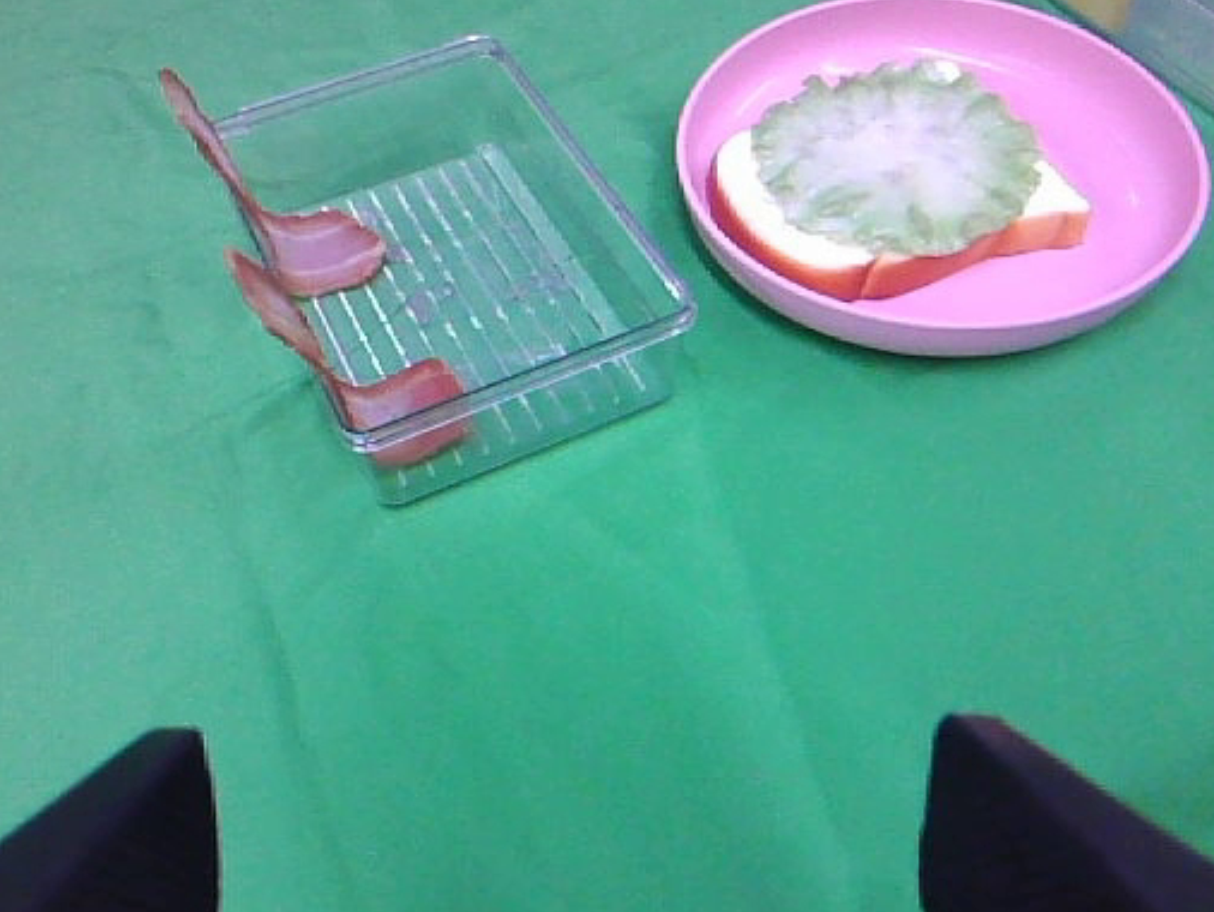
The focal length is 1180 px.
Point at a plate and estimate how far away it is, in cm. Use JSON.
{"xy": [1109, 126], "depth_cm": 51.5}
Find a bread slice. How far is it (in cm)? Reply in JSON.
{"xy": [838, 270], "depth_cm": 46.0}
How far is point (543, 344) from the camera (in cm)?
47.1
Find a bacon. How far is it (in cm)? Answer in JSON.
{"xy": [325, 253], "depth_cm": 50.0}
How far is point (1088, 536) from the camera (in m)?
0.41
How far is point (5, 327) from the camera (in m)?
0.49
